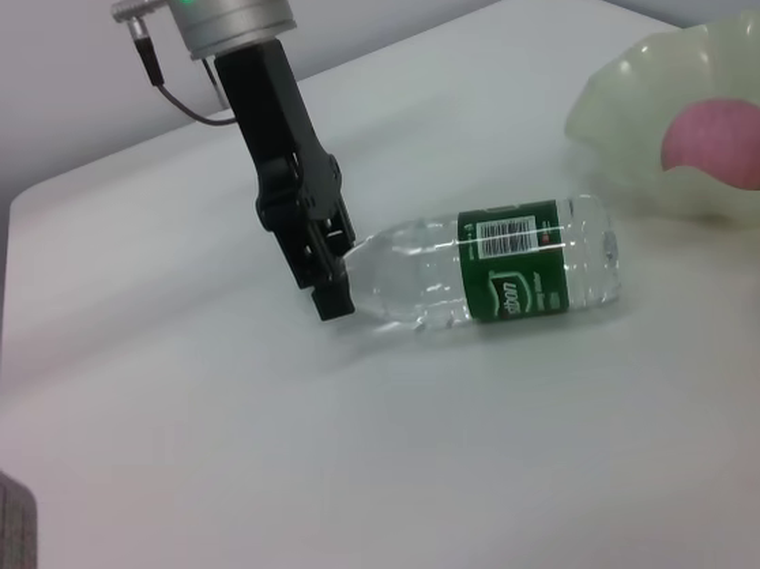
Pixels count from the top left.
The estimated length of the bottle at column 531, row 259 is 0.15 metres.
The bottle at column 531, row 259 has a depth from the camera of 0.43 metres.
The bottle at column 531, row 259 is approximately 0.06 metres in width.
